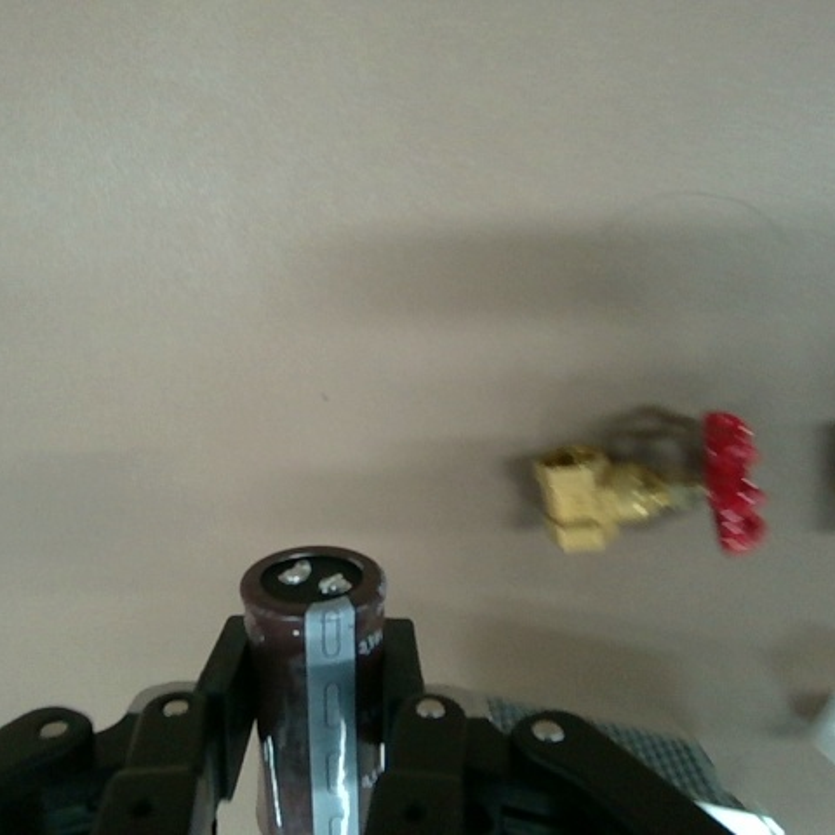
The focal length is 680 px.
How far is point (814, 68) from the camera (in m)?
0.23
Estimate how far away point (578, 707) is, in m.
0.30
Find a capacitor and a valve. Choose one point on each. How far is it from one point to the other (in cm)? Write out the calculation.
Capacitor: pixel (313, 601), depth ~ 13.1 cm
Valve: pixel (595, 494), depth ~ 24.7 cm
Gap across the image ~ 9.6 cm
Depth gap = 24.7 - 13.1 = 11.6 cm
Total distance = sqrt(gap across the image**2 + depth gap**2) = sqrt(9.6**2 + 11.6**2) = 15.1 cm
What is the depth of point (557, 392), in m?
0.26
